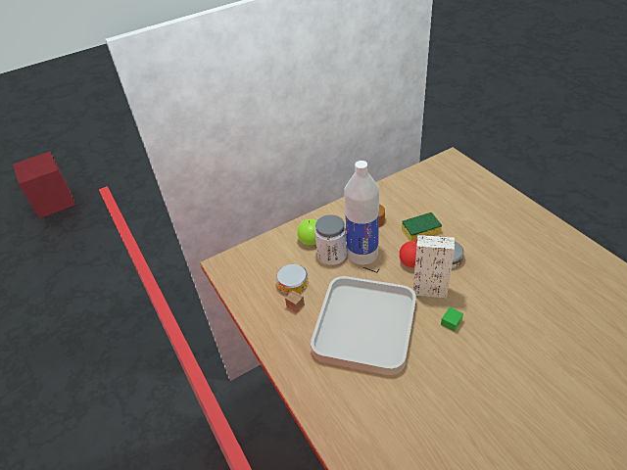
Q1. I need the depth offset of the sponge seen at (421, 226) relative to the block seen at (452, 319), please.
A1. It's 23 centimetres farther away.

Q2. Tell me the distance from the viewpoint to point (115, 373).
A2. It's about 229 centimetres away.

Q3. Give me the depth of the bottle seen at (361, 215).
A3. Roughly 130 centimetres.

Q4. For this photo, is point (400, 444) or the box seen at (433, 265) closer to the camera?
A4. Point (400, 444), it seems.

